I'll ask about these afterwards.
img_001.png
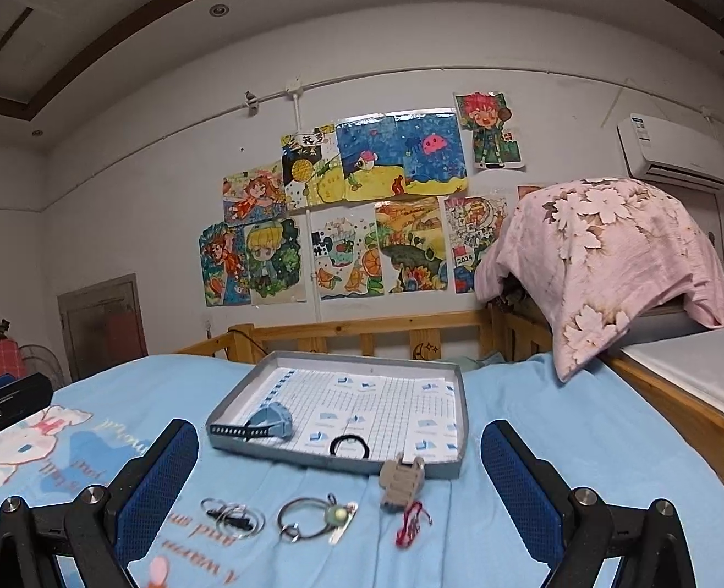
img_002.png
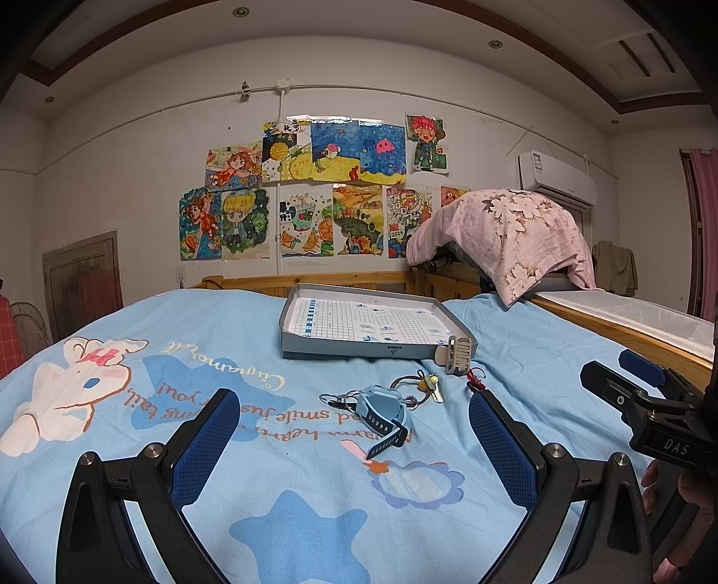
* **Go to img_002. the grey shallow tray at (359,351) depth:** 17.4 inches.
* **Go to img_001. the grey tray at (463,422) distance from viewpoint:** 16.5 inches.
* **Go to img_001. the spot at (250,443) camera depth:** 15.2 inches.
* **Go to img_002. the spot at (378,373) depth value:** 16.7 inches.
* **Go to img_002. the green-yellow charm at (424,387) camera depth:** 14.7 inches.
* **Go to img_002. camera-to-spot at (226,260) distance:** 49.9 inches.
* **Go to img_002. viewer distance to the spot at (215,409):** 3.4 inches.
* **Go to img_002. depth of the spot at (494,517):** 5.4 inches.
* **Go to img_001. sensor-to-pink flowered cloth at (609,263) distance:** 18.1 inches.
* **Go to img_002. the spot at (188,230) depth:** 46.9 inches.
